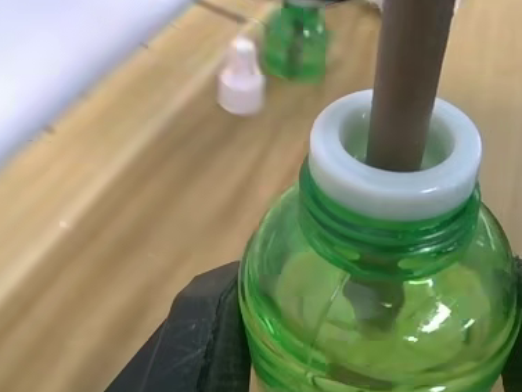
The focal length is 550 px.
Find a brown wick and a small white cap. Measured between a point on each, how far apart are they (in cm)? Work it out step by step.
Brown wick: at (417, 38), depth ≈ 5.9 cm
Small white cap: at (241, 85), depth ≈ 31.8 cm
Offset in the image plane ≈ 8.6 cm
Depth offset = 31.8 − 5.9 = 25.9 cm
Distance = √(offset in the image plane² + depth offset²) = √(8.6² + 25.9²) = 27.3 cm
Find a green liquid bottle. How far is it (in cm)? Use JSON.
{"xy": [378, 327], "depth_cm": 7.2}
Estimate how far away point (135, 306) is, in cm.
24.2
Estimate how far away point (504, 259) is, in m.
0.078
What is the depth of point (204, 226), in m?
0.274
